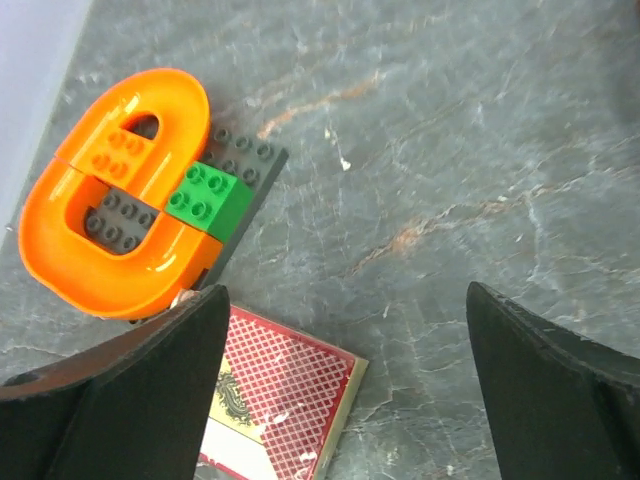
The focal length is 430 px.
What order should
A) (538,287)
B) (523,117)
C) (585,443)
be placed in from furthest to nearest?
(523,117), (538,287), (585,443)

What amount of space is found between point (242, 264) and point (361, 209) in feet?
0.233

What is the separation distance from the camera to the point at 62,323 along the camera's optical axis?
0.264m

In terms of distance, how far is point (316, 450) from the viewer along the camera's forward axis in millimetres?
174

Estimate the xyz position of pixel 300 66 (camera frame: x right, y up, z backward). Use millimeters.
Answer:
(-12, 110, -276)

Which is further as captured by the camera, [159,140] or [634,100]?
[159,140]

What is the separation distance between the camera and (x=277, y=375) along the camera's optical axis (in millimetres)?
189

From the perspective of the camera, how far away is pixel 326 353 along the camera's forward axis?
0.186 metres

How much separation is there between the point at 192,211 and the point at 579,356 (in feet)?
0.607

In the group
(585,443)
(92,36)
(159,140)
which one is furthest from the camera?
(92,36)

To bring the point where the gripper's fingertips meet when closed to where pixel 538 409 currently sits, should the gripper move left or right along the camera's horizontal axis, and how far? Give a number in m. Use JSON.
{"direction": "right", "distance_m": 0.038}

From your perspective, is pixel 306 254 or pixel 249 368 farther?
pixel 306 254

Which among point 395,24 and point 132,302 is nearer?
point 132,302

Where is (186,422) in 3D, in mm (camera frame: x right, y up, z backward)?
(-34, -46, -112)

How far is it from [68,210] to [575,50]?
293mm

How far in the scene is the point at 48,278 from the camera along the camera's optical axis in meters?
0.242

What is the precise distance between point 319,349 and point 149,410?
0.101m

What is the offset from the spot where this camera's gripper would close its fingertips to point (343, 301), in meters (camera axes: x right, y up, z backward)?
(0.002, -0.011, -0.064)

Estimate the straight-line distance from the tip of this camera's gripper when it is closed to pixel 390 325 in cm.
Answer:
6.1

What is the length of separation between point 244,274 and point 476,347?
0.445 feet

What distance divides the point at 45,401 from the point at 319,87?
0.773 ft

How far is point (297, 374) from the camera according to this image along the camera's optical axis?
0.186m

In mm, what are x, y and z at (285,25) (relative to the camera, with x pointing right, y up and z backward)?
(-23, 145, -293)

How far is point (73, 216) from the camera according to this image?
0.258 m

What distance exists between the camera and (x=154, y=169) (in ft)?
0.809

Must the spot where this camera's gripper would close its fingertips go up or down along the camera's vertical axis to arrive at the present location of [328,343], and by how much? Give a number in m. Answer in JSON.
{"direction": "down", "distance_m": 0.031}

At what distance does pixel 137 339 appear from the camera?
0.101m
